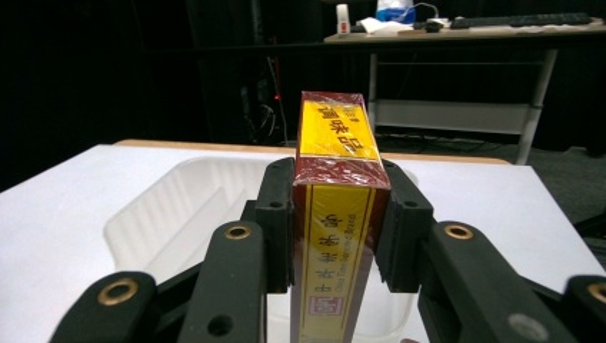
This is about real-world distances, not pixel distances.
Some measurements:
How far apart, point to point, are point column 412, row 270 and point column 545, row 125? -> 2.26 m
Estimate depth: the tray @ column 172, row 199. -> 0.31 m
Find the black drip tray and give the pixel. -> I can't tell, because I don't see any black drip tray.
How much distance separates the camera from point column 426, row 139? -> 2.02 m
